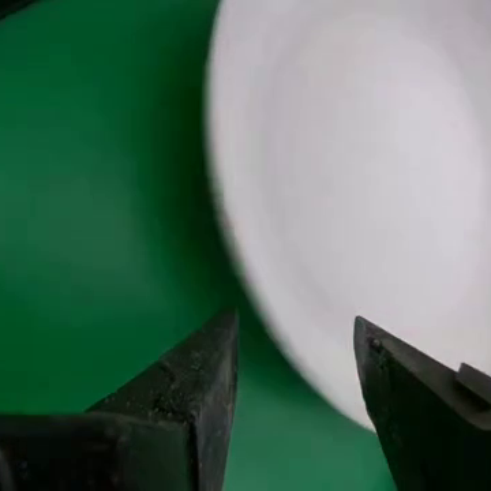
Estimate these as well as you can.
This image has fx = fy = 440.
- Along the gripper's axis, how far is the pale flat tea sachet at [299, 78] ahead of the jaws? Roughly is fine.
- No pale flat tea sachet in view, so I can't say.
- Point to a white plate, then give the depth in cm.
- [408, 177], 19 centimeters
